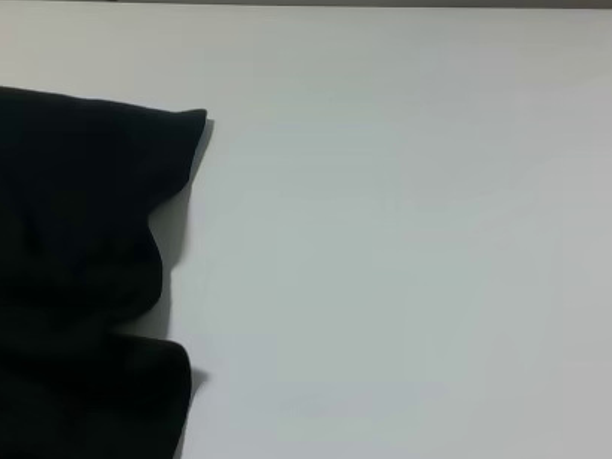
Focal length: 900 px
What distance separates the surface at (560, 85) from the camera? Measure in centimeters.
approximately 62.1 cm

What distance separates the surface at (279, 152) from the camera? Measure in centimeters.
approximately 56.5 cm

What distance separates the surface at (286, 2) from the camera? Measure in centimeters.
approximately 70.4 cm

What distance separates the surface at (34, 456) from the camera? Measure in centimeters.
approximately 37.5 cm

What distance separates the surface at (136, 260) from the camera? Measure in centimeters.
approximately 48.2 cm

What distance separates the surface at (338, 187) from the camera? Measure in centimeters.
approximately 54.6 cm

